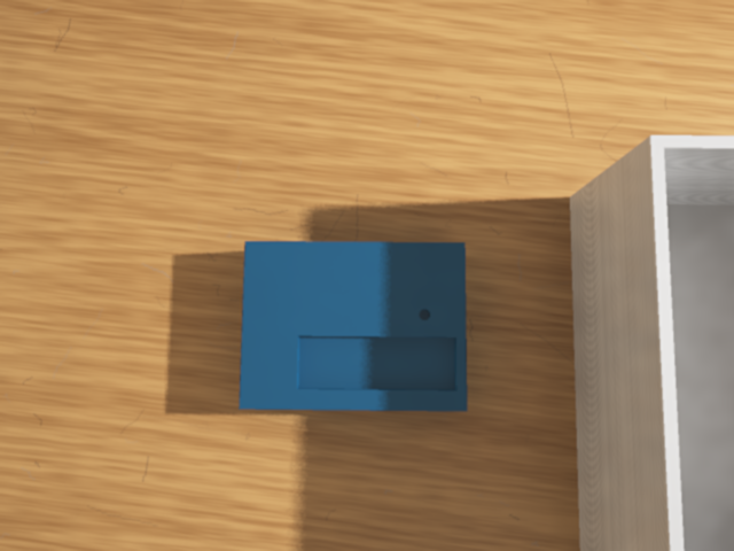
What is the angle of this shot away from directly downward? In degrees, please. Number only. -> 7
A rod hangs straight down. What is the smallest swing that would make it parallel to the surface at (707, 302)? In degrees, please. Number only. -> 90
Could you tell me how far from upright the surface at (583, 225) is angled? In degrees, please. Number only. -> 0
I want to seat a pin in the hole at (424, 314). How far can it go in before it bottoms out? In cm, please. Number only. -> 0.3
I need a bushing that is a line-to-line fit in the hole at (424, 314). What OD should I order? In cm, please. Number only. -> 0.5
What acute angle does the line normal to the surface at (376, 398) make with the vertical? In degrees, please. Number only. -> 0
